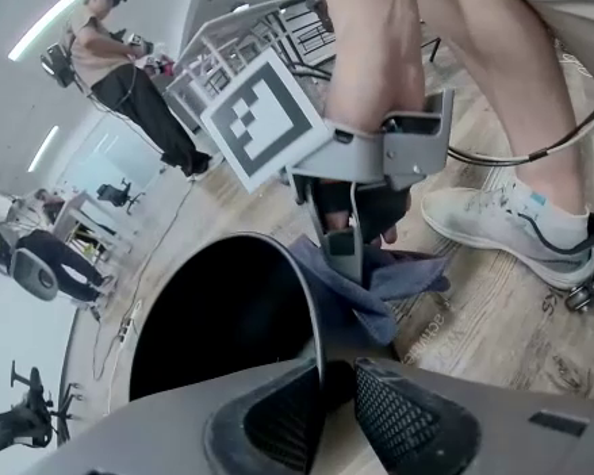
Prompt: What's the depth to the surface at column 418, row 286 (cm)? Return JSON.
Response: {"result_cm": 15.6}

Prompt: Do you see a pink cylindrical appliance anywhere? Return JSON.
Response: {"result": false}

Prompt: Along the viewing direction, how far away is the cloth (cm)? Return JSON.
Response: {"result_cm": 16.6}

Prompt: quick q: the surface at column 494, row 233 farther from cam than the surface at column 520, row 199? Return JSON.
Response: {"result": true}

